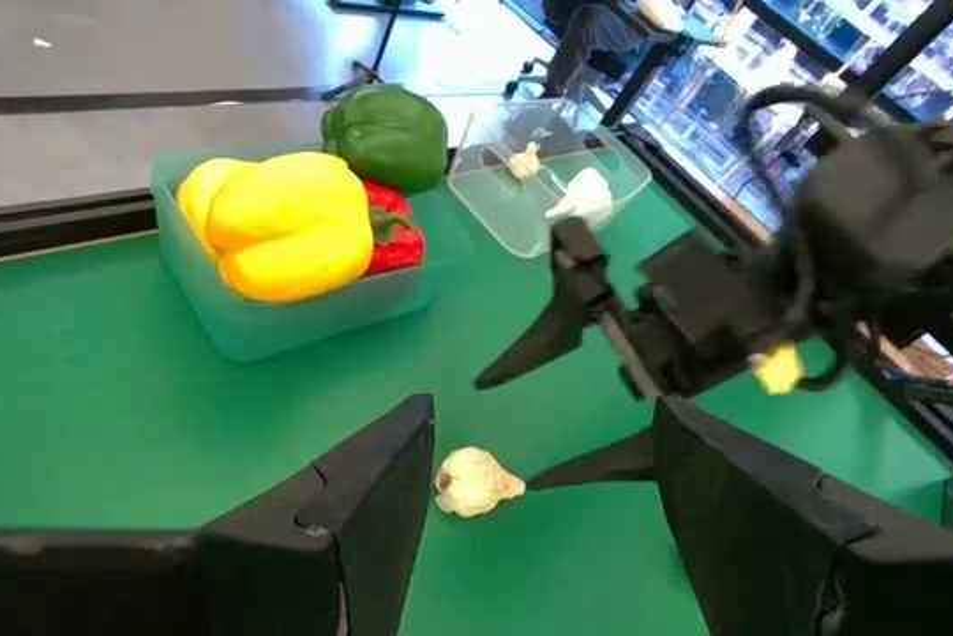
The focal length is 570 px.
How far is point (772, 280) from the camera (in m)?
0.28
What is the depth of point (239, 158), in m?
0.37
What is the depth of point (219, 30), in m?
2.12
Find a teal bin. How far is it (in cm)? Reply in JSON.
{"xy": [255, 329], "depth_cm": 32.7}
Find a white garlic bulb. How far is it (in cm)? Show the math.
Pixel: (475, 484)
Opposite edges: (459, 449), (489, 510)
Size in the image = √((489 - 459)² + (510 - 449)²) = 68 px
Actual size ≈ 4.0 cm
Distance = focal length × actual size / size in the image = 570 × 4.0 / 68 = 33.5 cm
